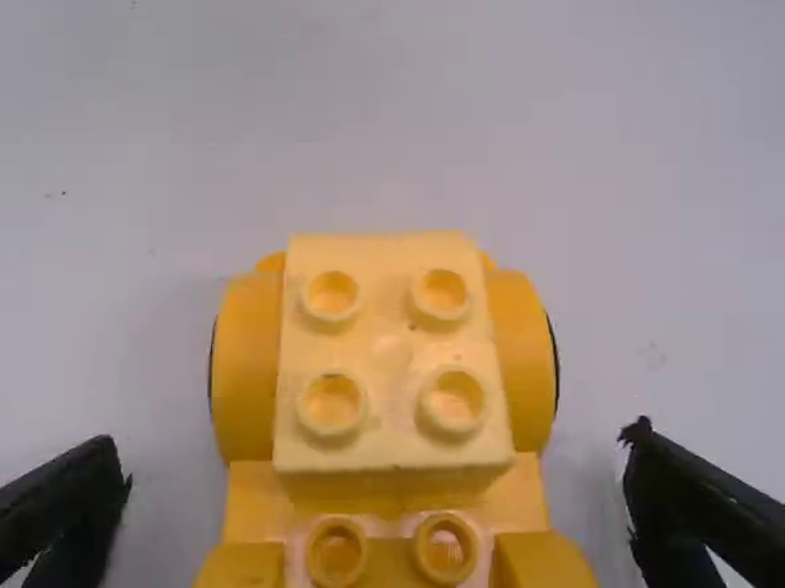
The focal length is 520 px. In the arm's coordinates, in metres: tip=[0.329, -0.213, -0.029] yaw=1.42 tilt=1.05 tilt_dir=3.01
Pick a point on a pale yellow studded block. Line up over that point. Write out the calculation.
Pale yellow studded block: at (391, 405)
Where the gripper would land: (374, 462)
Offset right in the picture: about 0.003 m
Offset up in the picture: about 0.000 m
Picture right, in the arm's axes = (cos(yaw), sin(yaw)) = (cos(1.42), sin(1.42)) = (0.150, 0.989)
Picture up, in the arm's axes = (-sin(yaw), cos(yaw)) = (-0.989, 0.150)
Move = offset right * picture right + offset up * picture up = 0.003 * (0.150, 0.989) + 0.000 * (-0.989, 0.150) = (0.000, 0.003) m
New position = tip + move = (0.329, -0.213) + (0.000, 0.003) = (0.329, -0.210) m
Distance to move = sqrt(0.000^2 + 0.003^2) = 0.003 m
Lined up before moving (within 0.02 m)? 0.003 < 0.02, so yes
